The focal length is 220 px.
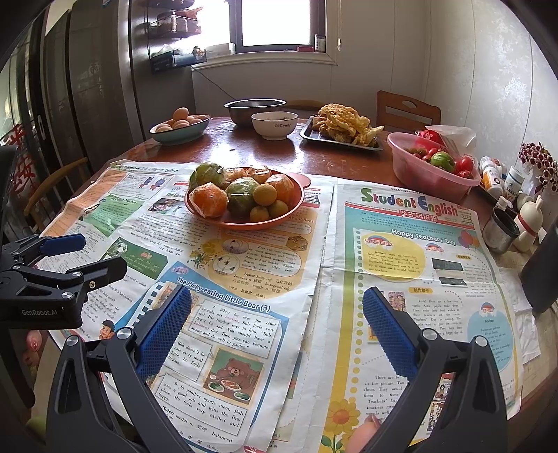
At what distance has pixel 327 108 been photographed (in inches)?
18.93

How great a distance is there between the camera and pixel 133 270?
0.668 feet

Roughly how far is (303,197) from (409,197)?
18.5 cm

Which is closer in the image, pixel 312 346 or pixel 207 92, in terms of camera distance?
pixel 312 346

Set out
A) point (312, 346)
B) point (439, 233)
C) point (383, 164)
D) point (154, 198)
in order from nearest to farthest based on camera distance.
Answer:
point (312, 346) → point (439, 233) → point (154, 198) → point (383, 164)

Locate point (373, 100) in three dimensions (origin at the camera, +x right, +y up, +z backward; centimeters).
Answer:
(60.6, 81.1, -105.6)

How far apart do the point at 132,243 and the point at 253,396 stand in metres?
0.231

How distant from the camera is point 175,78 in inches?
34.75

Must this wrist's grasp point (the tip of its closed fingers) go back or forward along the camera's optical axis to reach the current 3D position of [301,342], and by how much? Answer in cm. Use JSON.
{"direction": "forward", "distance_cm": 2.5}

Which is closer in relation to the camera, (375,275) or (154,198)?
(375,275)

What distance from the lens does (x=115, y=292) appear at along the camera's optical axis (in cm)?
17.9

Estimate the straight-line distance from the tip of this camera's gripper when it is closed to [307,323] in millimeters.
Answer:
62

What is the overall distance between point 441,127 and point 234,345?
1.886 feet

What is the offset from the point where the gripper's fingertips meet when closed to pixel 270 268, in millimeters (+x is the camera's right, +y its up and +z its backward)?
(-7, -2, -83)

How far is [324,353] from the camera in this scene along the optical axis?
0.483 feet

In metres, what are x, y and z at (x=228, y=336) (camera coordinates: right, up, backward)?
(-0.040, -0.088, -0.158)

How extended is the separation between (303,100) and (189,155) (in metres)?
1.005

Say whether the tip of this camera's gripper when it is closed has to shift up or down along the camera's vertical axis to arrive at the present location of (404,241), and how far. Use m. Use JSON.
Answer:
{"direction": "up", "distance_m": 0.022}

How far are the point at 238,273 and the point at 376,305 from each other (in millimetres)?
145

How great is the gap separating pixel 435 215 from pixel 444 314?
0.175 metres

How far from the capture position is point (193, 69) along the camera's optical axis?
3.345 feet

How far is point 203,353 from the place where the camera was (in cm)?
14.5

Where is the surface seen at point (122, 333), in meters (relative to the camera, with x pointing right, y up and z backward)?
(-0.060, -0.040, -0.060)

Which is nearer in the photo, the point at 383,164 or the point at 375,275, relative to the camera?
the point at 375,275

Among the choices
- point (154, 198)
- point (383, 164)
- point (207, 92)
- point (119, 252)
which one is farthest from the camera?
point (207, 92)

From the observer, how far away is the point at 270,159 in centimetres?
40.8

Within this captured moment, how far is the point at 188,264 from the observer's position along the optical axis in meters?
0.214
